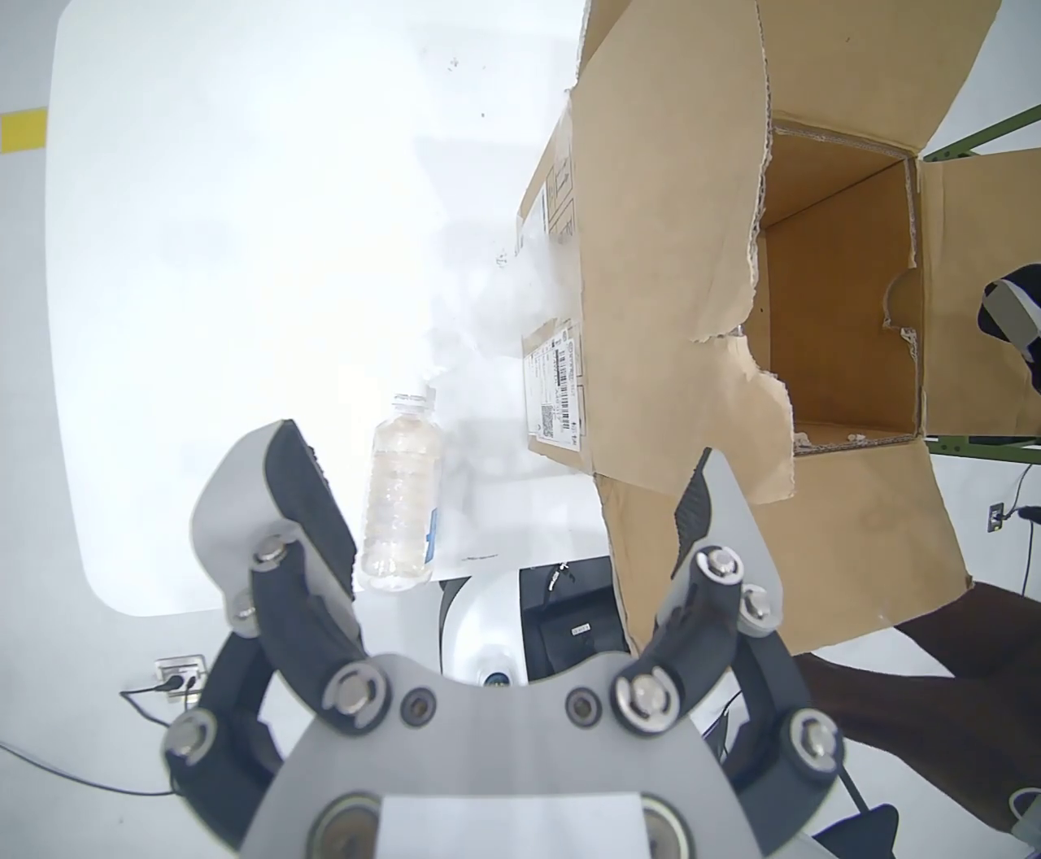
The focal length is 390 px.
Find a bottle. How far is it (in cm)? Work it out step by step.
Location: (398, 497)
Edge pixels: (393, 591), (413, 393)
Span in the image = √((413 − 393)² + (591 − 393)²) = 199 px
Real span ≈ 16.8 cm
Distance from the camera = focal length × real span ÷ span in the image = 390 × 16.8 ÷ 199 = 32.9 cm
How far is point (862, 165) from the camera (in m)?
0.30
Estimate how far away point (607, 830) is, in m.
0.05
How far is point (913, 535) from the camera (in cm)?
26.4
